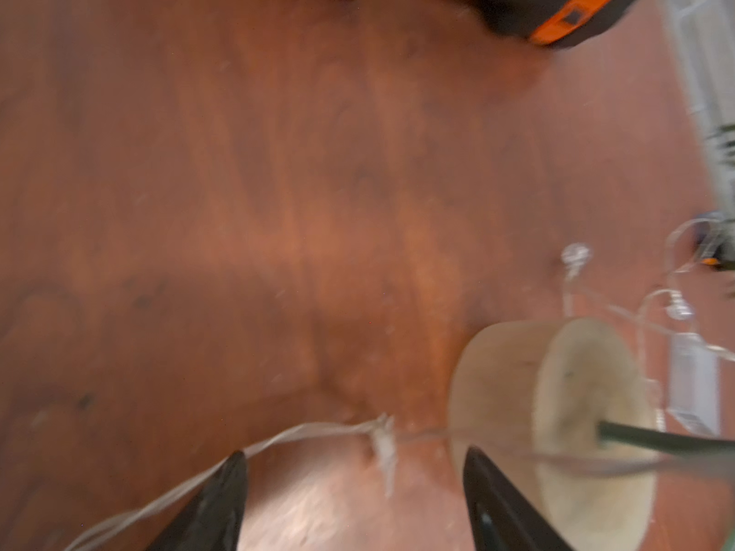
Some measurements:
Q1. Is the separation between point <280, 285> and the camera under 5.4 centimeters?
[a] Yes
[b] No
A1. b

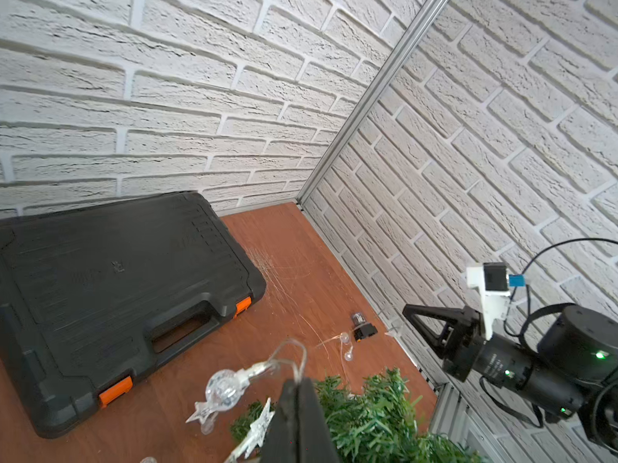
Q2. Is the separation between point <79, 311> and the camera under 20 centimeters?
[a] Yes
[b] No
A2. b

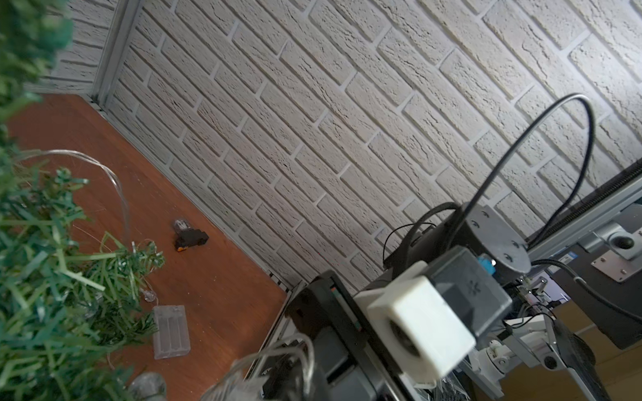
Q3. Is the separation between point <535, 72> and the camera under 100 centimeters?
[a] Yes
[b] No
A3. a

